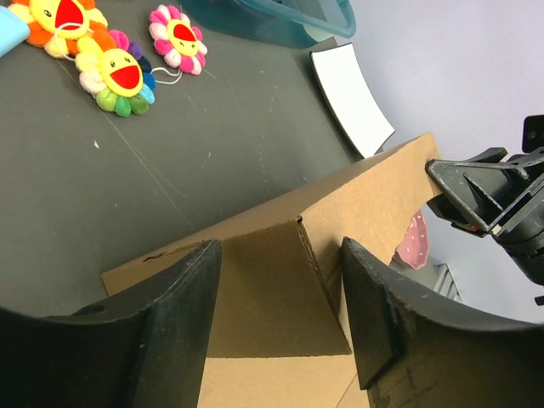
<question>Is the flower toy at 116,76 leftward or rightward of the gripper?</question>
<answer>Left.</answer>
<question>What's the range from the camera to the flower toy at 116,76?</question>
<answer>27.4 cm.</answer>
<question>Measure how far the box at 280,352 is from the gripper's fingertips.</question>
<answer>4.7 cm.</answer>
